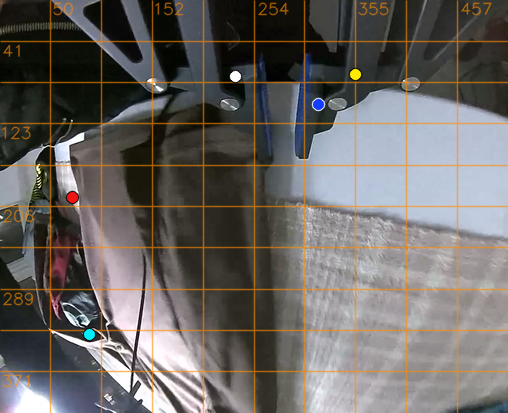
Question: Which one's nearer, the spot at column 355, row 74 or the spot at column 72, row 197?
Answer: Closer: the spot at column 355, row 74

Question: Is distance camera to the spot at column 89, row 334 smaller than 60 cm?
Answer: yes

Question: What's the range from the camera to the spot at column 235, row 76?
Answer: The spot at column 235, row 76 sits about 7 cm away.

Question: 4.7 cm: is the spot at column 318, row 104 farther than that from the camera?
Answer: yes

